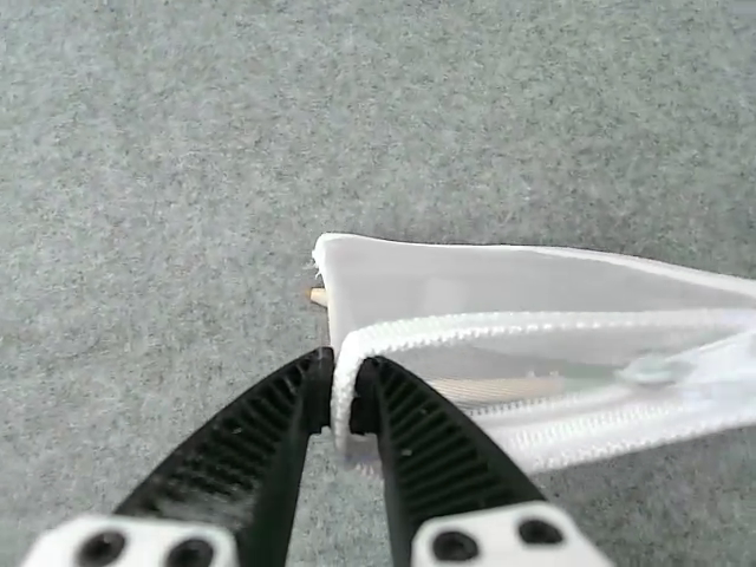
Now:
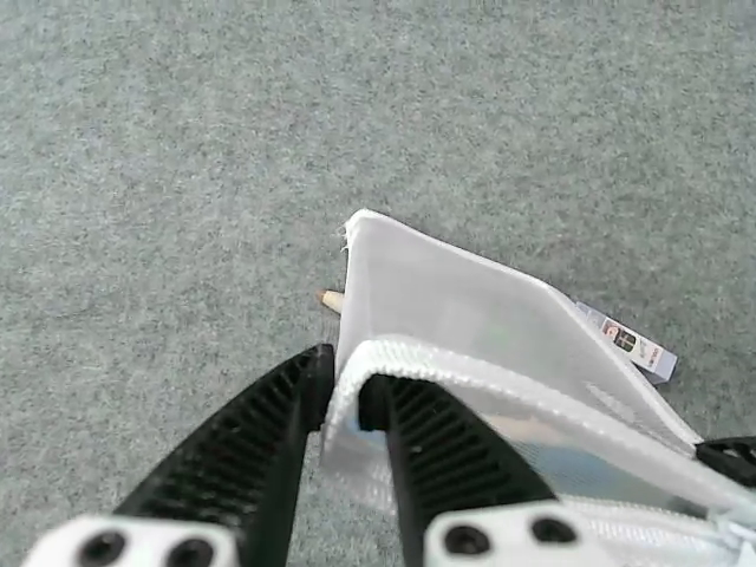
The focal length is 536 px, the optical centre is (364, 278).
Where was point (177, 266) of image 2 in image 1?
[171, 291]
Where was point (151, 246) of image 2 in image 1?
[144, 276]
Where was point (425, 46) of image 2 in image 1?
[370, 44]
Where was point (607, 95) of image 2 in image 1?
[552, 57]
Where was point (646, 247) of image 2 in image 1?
[614, 194]
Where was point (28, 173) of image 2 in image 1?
[21, 229]
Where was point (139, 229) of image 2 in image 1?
[130, 263]
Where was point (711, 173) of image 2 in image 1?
[666, 112]
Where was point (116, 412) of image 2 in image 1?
[135, 436]
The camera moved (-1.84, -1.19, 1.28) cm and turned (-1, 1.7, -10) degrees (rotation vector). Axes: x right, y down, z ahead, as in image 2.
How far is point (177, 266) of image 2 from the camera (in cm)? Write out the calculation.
In image 1: (171, 291)
Lens distortion: small
Without the rotation = (171, 291) rotated by (1, -1.7, 10) degrees = (154, 246)
Parallax in x = 154 − 177 = -23 px
Pixels from centre = 154 − 364 = -210 px
Depth = (focal length × move right − pixels from centre × move ahead) ÷ parallax = (536 × (-1.84) − (-210) × 1.28) ÷ (-23) = (-986.24 − (-268.8)) ÷ (-23) = -717.44 ÷ (-23) = 31.2 cm
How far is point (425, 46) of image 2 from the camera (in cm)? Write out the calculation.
In image 1: (370, 44)
Lens distortion: small
Without the rotation = (370, 44) rotated by (1, -1.7, 10) degrees = (396, 36)
Parallax in x = 396 − 425 = -29 px
Pixels from centre = 396 − 364 = 32 px
Depth = (focal length × move right − pixels from centre × move ahead) ÷ parallax = (536 × (-1.84) − 32 × 1.28) ÷ (-29) = (-986.24 − 40.96) ÷ (-29) = -1027.2 ÷ (-29) = 35.4 cm
